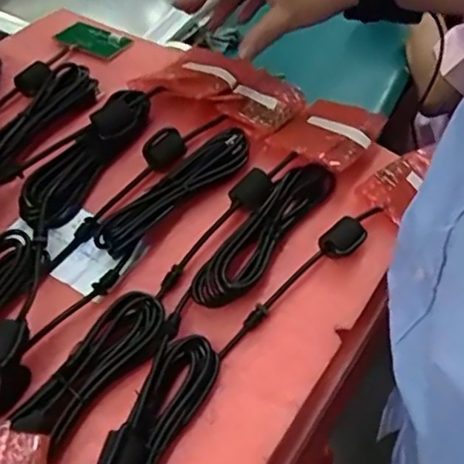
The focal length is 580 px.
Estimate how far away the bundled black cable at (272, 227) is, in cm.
43.5
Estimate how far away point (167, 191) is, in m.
0.443
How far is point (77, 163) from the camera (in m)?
0.446
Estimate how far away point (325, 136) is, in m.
0.486
